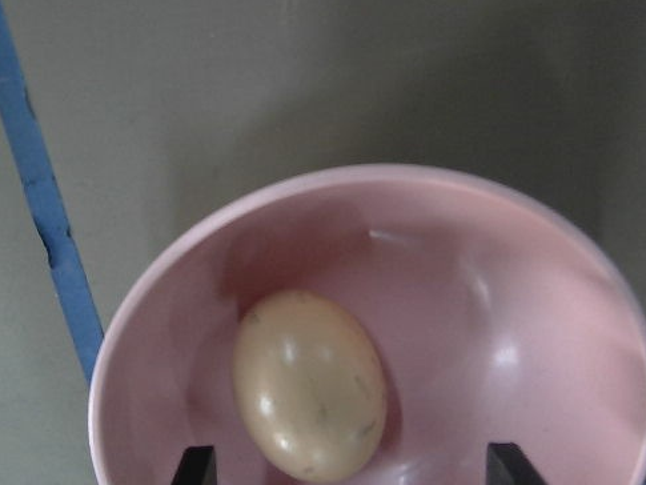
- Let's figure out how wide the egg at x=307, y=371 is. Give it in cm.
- 4.2 cm.
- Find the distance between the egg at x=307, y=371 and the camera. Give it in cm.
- 16.4 cm.
